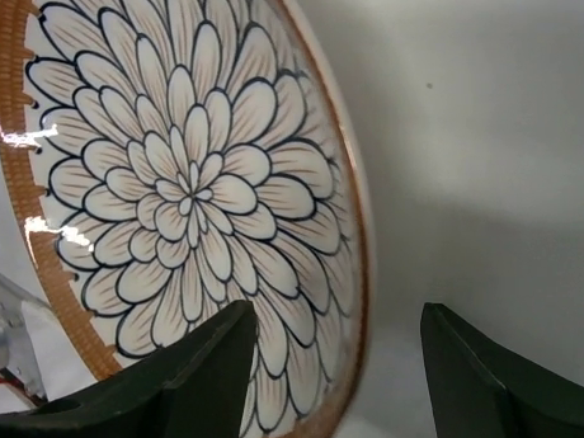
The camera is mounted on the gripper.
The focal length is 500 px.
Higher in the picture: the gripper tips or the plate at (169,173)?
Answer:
the plate at (169,173)
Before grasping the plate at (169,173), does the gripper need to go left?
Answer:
yes
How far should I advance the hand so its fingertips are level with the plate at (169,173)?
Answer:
66 mm
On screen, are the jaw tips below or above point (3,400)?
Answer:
above
